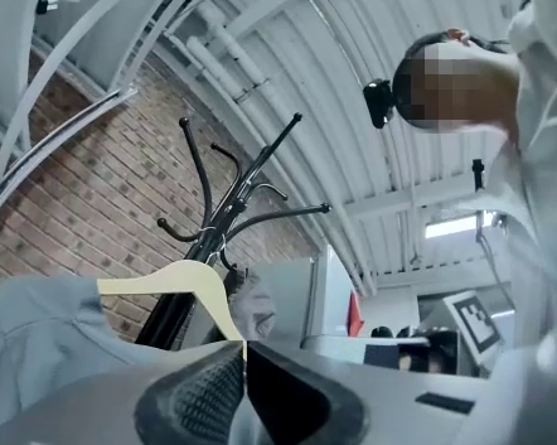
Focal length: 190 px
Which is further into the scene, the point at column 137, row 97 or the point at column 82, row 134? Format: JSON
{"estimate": "point at column 137, row 97"}

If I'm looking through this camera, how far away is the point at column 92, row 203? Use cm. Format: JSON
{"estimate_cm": 50.5}

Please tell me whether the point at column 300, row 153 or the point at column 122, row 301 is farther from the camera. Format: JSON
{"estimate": "point at column 300, row 153"}

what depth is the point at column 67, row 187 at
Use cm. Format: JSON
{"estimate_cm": 43.1}

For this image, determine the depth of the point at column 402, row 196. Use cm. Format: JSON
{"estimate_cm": 187.9}

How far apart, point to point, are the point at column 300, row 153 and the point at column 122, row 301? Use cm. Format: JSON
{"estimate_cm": 148.6}

